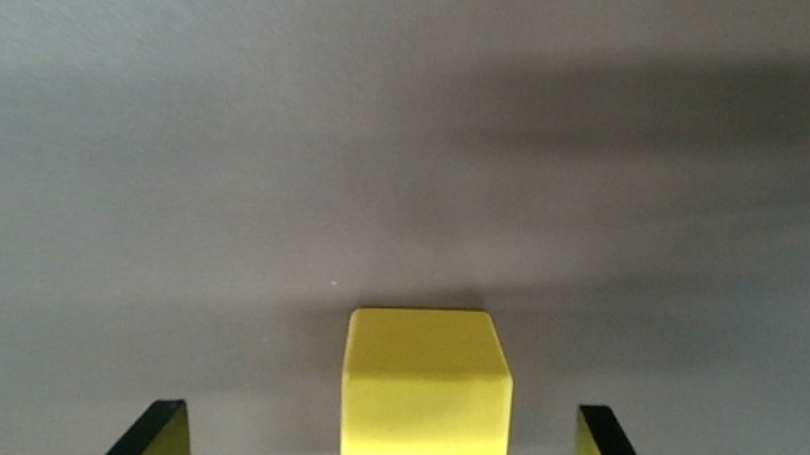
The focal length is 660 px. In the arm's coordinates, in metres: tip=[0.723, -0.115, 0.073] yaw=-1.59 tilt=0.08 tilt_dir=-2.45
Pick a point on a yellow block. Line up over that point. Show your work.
Yellow block: at (425, 391)
Where the gripper would land: (389, 361)
Error right in the image: about 0.010 m
Error up in the image: about -0.007 m
Image right, in the arm's axes = (cos(yaw), sin(yaw)) = (cos(-1.59), sin(-1.59)) = (-0.019, -1.000)
Image up, in the arm's axes = (-sin(yaw), cos(yaw)) = (1.000, -0.019)
Move = error right * image right + error up * image up = 0.010 * (-0.019, -1.000) + (-0.007) * (1.000, -0.019) = (-0.007, -0.010) m
New position = tip + move = (0.723, -0.115) + (-0.007, -0.010) = (0.716, -0.125) m
Length of the move = sqrt((-0.007)^2 + (-0.010)^2) = 0.012 m
Lined up already (within 0.02 m)? 0.012 < 0.02, so yes
